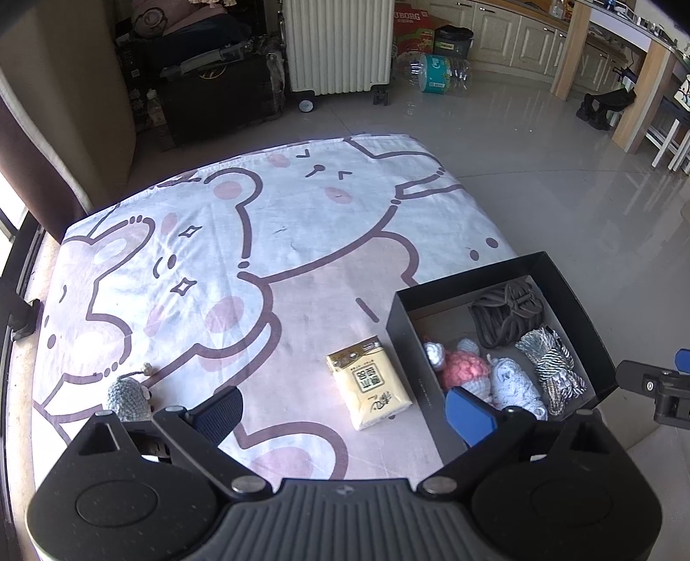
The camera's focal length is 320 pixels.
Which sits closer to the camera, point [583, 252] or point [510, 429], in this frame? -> Point [510, 429]
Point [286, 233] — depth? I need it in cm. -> 42.7 centimeters
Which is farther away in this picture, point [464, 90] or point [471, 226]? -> Point [464, 90]
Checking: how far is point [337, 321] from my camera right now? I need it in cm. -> 34.9 centimeters
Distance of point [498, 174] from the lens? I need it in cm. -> 82.9 centimeters
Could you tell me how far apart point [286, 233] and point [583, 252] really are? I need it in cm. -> 73.4 centimeters
